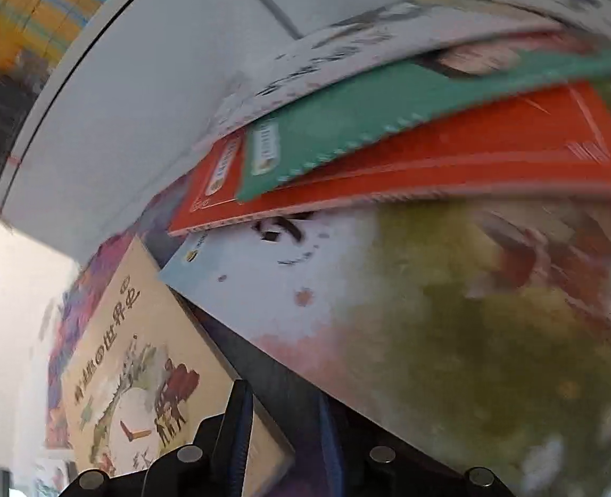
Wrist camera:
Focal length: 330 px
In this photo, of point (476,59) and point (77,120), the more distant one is point (77,120).
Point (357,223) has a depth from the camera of 151 millimetres.
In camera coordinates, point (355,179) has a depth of 150 millimetres.
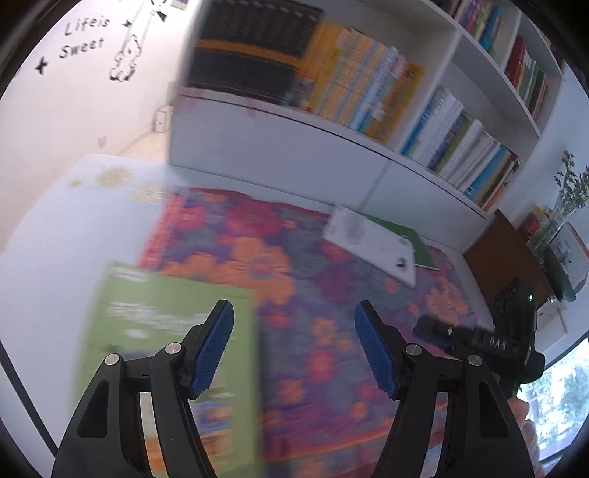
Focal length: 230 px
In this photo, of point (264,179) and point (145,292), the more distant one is point (264,179).
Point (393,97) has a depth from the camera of 401 millimetres.
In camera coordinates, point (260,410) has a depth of 193 millimetres.
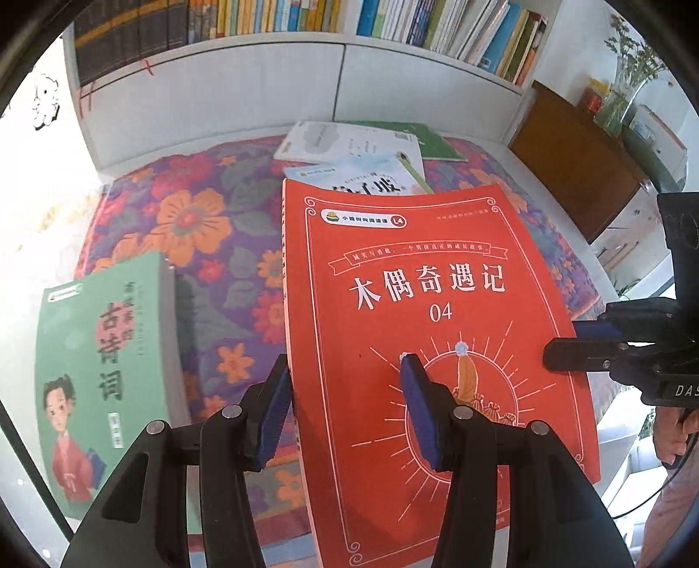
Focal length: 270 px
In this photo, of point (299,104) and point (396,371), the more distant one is point (299,104).
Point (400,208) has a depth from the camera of 175 millimetres.
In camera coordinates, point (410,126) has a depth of 482 millimetres.
